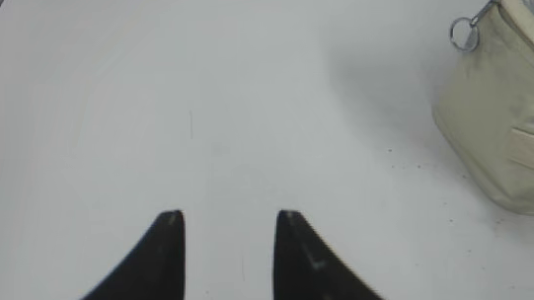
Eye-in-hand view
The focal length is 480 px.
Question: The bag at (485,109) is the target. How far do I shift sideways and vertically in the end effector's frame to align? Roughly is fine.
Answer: Right: 22 cm, down: 7 cm.

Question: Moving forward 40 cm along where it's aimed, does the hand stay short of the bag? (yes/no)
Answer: No.

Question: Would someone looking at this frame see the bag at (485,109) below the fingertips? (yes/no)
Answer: No.

